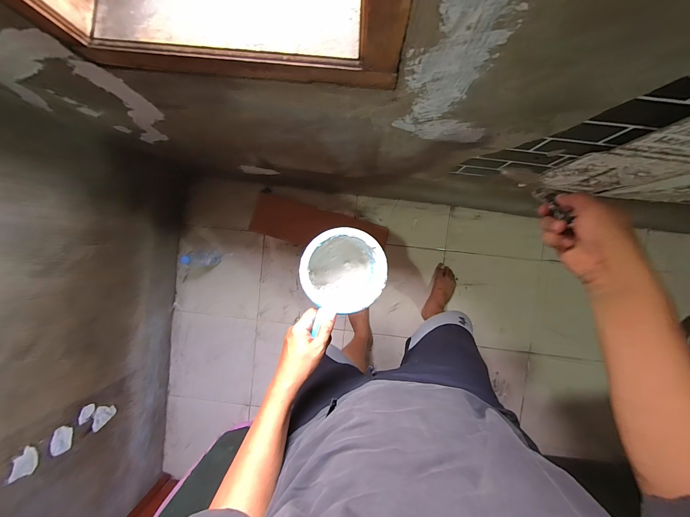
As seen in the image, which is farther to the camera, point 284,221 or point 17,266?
point 284,221

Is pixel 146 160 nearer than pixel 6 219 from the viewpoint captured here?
No

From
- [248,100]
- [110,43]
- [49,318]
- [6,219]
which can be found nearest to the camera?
[110,43]

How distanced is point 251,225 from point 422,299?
828mm

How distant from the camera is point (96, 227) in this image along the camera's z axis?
3.067 feet

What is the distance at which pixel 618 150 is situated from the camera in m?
0.510

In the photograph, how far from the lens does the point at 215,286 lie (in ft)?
4.329

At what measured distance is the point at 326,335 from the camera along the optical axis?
1.537 ft

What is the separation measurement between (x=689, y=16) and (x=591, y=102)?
147 millimetres

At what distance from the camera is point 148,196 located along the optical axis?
3.656 ft

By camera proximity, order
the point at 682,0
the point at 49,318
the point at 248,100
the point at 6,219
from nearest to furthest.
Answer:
1. the point at 682,0
2. the point at 248,100
3. the point at 6,219
4. the point at 49,318

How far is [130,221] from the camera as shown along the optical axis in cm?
106.3

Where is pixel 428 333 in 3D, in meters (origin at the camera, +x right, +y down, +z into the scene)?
(0.219, 0.199, 0.767)

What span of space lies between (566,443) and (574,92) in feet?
4.516

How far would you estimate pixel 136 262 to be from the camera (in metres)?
1.119

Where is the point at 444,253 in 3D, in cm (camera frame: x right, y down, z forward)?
(42.8, -2.2, 125.3)

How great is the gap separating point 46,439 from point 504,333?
162.9 centimetres

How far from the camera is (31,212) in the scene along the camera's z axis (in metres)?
0.737

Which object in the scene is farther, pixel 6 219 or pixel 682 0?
pixel 6 219

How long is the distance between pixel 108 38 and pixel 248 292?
1032mm

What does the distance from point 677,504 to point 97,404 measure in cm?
139.8

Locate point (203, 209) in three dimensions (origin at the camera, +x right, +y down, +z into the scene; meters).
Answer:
(-0.638, -0.220, 1.308)

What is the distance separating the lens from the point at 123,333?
1.091m
